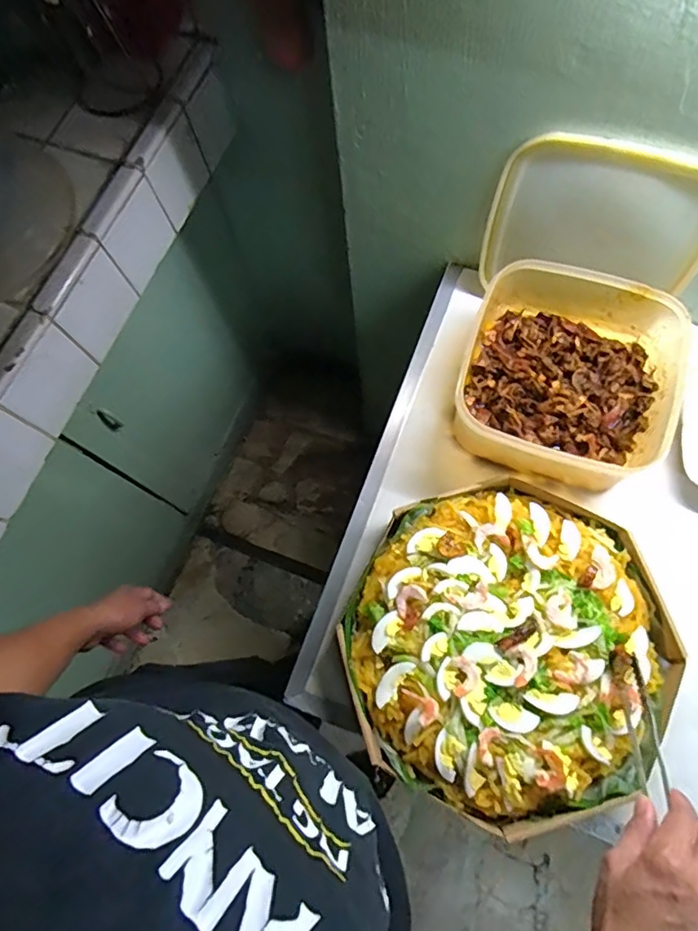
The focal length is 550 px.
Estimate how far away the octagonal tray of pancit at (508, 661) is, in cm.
53.6
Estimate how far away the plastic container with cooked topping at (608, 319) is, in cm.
59.6
